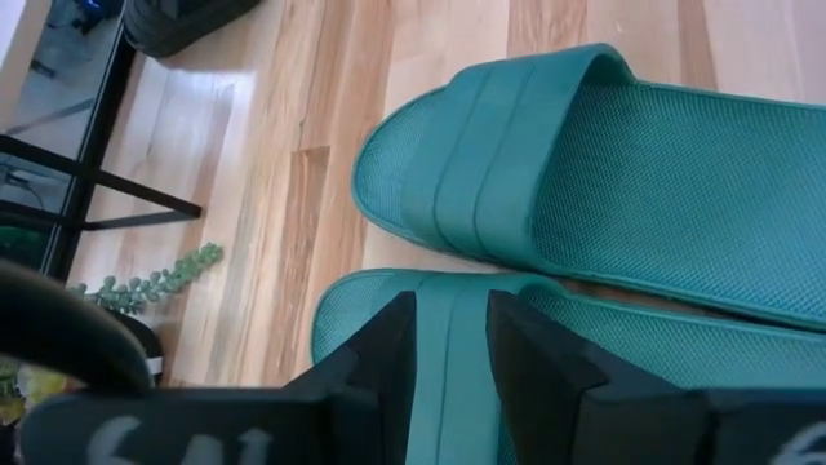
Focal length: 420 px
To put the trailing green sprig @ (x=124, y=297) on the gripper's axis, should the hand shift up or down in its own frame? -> down
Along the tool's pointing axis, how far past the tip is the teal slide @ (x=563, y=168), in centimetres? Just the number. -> 9.2
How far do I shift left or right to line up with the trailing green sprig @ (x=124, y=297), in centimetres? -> left: 24.9
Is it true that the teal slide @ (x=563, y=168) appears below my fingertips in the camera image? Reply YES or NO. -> NO
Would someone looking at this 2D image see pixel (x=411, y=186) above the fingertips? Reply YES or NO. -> YES
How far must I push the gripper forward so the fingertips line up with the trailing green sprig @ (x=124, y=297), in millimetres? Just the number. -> 204
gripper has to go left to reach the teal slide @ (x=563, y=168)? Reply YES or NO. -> NO
